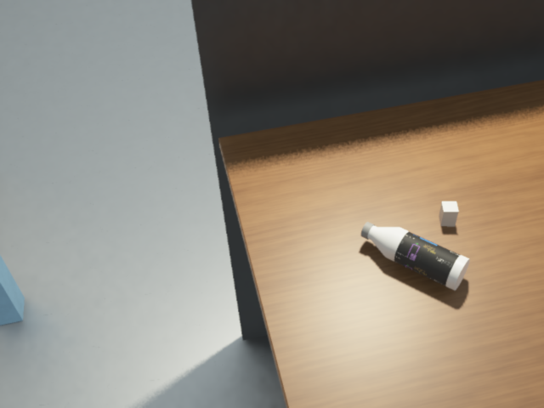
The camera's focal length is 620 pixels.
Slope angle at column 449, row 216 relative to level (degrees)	89
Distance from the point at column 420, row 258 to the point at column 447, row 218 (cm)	14.0
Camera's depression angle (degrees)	46
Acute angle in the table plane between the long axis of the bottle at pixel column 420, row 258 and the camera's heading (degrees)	51
